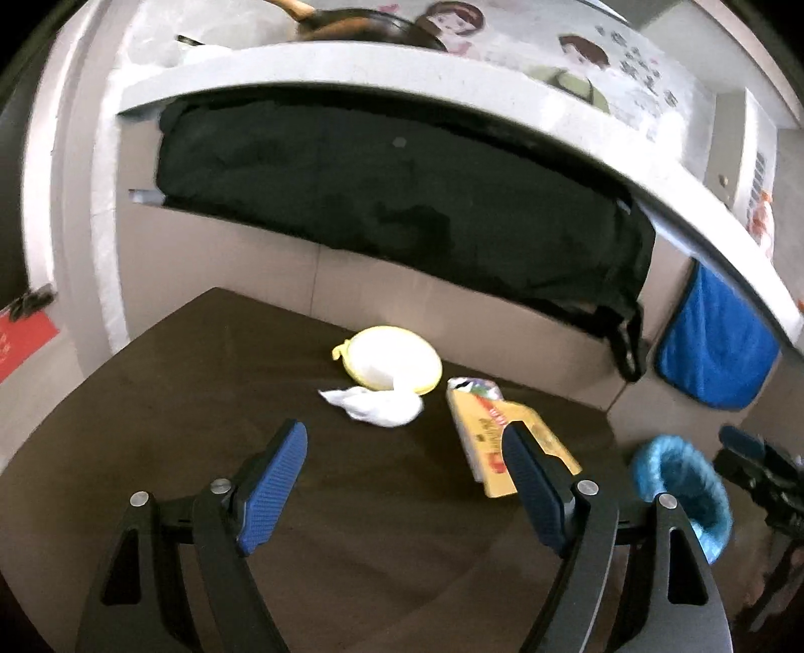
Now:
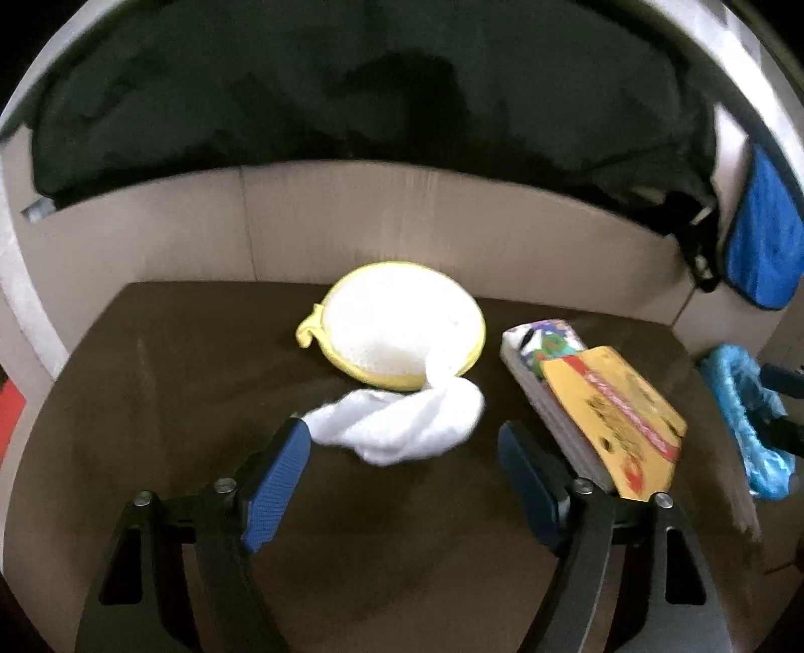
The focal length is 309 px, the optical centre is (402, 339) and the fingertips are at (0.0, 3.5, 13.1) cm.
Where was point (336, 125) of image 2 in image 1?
[380, 238]
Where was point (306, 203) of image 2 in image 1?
[354, 278]
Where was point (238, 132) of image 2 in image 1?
[324, 227]
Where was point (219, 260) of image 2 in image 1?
[288, 296]
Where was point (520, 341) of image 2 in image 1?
[456, 385]
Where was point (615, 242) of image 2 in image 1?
[554, 339]
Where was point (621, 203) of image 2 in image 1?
[562, 312]
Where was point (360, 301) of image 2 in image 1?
[370, 344]
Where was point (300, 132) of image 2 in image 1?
[360, 238]
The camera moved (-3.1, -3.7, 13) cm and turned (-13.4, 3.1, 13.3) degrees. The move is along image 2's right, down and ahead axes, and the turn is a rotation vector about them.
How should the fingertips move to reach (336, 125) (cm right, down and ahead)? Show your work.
Match in image 1: (380, 238)
Lens distortion: too large to triangulate
Depth by eye: about 14.3 cm
Right of the camera: about -3.8 cm
Down from the camera: about -12.2 cm
Offset = (right, down, depth) - fingertips = (-3.8, -12.2, 14.3) - (0.0, 3.5, 13.1) = (-3.8, -15.7, 1.2) cm
Between the fingers? no
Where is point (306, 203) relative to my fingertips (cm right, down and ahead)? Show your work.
Match in image 1: (354, 278)
Lens distortion: too large to triangulate
Depth by eye: about 19.5 cm
Right of the camera: about -6.8 cm
Down from the camera: about -9.5 cm
Offset = (right, down, depth) - fingertips = (-6.8, -9.5, 19.5) - (0.0, 3.5, 13.1) = (-6.8, -13.0, 6.4) cm
Between the fingers? no
